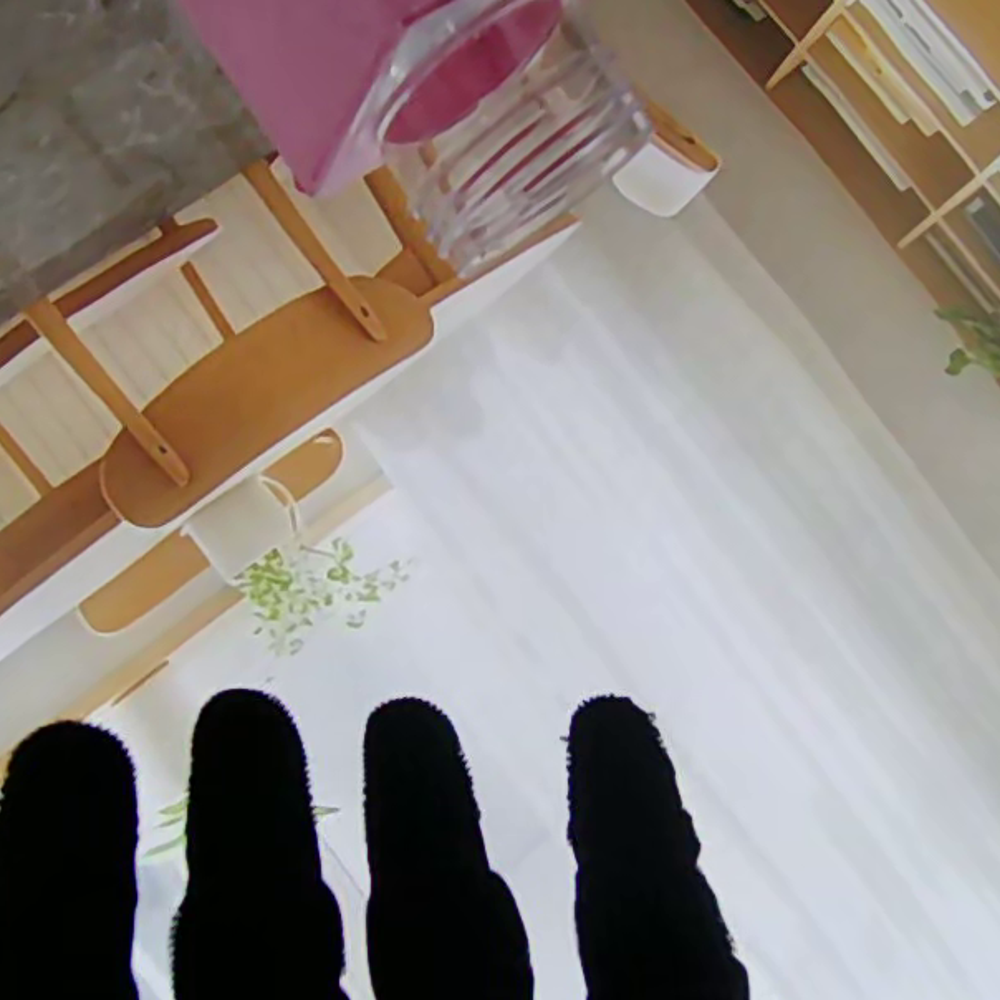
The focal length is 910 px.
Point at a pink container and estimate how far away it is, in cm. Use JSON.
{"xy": [469, 93], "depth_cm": 15.6}
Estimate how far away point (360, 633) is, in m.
0.429
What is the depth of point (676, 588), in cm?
44.8
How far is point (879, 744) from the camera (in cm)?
45.2
